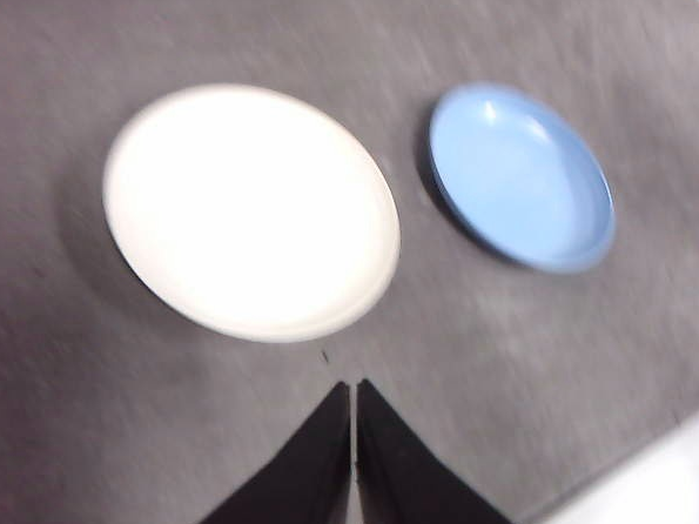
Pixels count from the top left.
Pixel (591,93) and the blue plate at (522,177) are 217 millimeters apart.
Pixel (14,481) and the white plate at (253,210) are 215 millimeters apart.
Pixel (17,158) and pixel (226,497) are 247 millimeters apart.
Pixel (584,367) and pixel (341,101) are 310 millimeters apart.
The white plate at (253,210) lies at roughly 390 millimeters from the camera.
